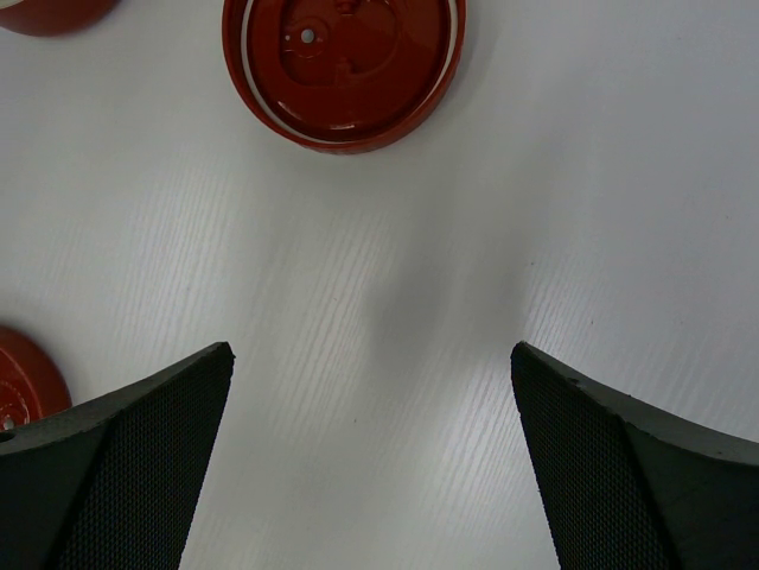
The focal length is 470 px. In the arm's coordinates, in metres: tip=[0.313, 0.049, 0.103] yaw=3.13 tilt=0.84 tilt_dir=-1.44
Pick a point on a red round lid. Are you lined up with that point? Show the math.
Red round lid: pixel (32, 386)
Where the gripper would land if lowered straight down: (398, 321)
Offset right in the picture ≈ -0.207 m
Offset up in the picture ≈ -0.040 m
Picture right, in the arm's axes = (cos(yaw), sin(yaw)) = (cos(3.13), sin(3.13)) = (-1.000, 0.012)
Picture up, in the arm's axes = (-sin(yaw), cos(yaw)) = (-0.012, -1.000)
Move = offset right × picture right + offset up × picture up = -0.207 × (-1.000, 0.012) + (-0.040) × (-0.012, -1.000) = (0.207, 0.038) m
Goal = tip + move = (0.313, 0.049) + (0.207, 0.038) = (0.520, 0.087) m
Length of the move = √(0.207² + 0.038²) = 0.210 m
Lined up (within 0.02 m)? 0.210 ≥ 0.02, so no
